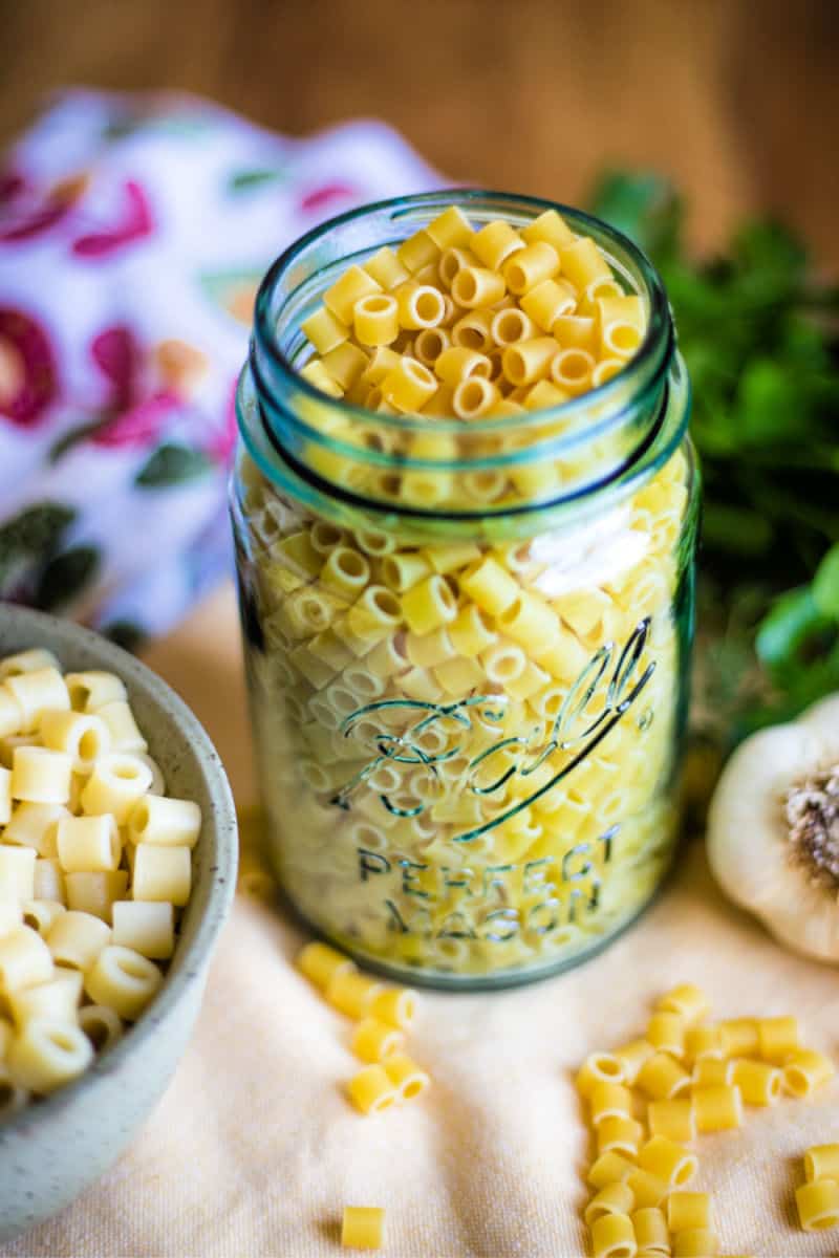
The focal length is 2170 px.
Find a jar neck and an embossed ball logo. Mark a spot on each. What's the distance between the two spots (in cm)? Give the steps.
Jar neck: pixel (453, 451), depth ≈ 34.8 cm
Embossed ball logo: pixel (487, 743), depth ≈ 37.7 cm
Difference across the image ≈ 4.9 cm
Depth difference = 37.7 − 34.8 = 2.9 cm
Total distance = √(difference across the image² + depth difference²) = √(4.9² + 2.9²) = 5.7 cm
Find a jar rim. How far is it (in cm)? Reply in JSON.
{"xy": [477, 426], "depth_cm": 34.5}
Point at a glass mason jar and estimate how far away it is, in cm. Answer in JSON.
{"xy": [465, 637], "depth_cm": 36.1}
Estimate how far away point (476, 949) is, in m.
0.417
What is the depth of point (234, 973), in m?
0.427
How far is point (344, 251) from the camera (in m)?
0.401
